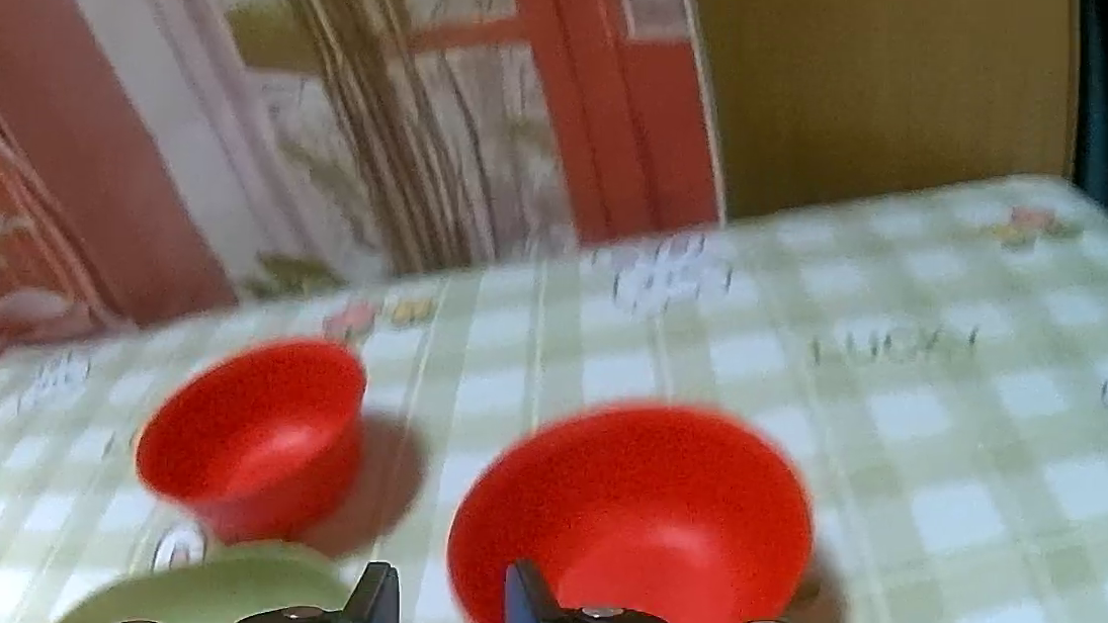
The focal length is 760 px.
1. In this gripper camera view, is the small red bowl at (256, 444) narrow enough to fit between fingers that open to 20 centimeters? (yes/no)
yes
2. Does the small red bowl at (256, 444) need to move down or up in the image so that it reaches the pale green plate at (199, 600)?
down
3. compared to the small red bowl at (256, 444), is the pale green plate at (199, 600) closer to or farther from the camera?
closer
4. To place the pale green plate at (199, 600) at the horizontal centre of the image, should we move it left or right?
right
